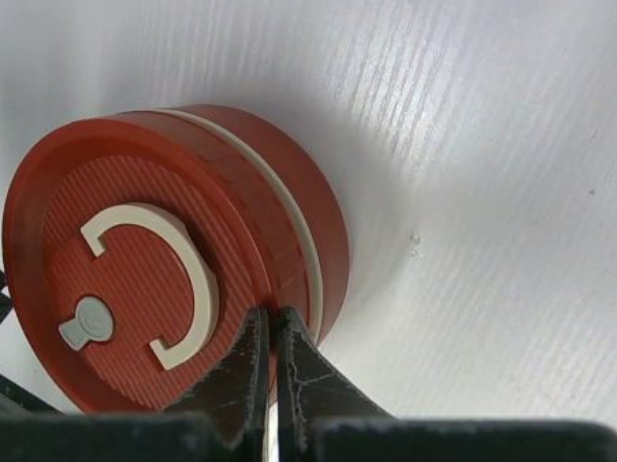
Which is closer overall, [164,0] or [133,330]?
[133,330]

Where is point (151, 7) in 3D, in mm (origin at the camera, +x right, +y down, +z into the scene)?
(-62, -87, 209)

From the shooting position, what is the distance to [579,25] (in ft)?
0.517

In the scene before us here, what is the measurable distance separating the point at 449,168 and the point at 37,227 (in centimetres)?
14.4

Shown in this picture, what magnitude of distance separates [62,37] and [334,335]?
0.174 m

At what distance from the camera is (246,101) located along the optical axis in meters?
0.205

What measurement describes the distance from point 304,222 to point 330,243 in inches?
0.75

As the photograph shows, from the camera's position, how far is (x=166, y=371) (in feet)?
0.562

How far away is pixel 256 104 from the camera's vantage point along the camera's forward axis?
20.4cm

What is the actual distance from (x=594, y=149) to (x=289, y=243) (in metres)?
0.097

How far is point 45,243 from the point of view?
0.606ft

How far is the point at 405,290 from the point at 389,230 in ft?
0.079

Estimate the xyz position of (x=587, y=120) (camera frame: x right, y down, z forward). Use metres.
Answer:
(0.083, -0.033, 0.164)

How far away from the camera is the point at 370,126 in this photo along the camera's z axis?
0.190 m

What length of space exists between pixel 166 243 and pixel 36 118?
0.462 ft

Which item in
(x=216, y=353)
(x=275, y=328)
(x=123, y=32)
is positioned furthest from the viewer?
(x=123, y=32)

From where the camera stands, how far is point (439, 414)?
212 millimetres

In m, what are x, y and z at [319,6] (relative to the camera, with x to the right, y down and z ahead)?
(0.003, -0.076, 0.184)

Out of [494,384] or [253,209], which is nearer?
[253,209]

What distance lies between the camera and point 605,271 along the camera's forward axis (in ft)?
0.569

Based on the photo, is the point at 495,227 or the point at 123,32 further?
the point at 123,32

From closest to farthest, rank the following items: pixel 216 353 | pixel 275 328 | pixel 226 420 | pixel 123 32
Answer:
pixel 226 420 → pixel 275 328 → pixel 216 353 → pixel 123 32

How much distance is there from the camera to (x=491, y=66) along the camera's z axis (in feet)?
0.556
